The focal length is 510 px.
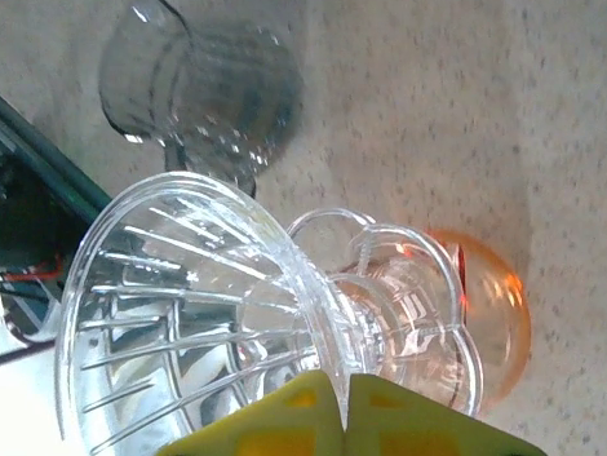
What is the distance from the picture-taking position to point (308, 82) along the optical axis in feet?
1.11

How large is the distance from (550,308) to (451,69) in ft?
0.47

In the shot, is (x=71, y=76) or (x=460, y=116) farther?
(x=71, y=76)

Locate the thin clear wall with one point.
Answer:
[182, 324]

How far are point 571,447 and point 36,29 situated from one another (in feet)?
1.85

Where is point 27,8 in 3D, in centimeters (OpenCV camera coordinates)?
(-27.5, -22.0, 51.5)

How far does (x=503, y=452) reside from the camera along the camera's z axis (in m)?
0.06

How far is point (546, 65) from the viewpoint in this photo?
0.26 meters

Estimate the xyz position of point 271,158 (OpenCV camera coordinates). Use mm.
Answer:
(-20, -46, 331)

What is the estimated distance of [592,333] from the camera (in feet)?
0.81

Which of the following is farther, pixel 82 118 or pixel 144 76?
pixel 82 118

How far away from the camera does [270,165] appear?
343 mm

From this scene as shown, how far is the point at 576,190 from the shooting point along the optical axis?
9.89 inches

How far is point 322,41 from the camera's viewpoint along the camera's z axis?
334 millimetres

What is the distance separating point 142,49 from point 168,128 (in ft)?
0.25

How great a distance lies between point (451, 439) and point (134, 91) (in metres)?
0.31

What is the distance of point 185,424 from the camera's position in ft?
0.60
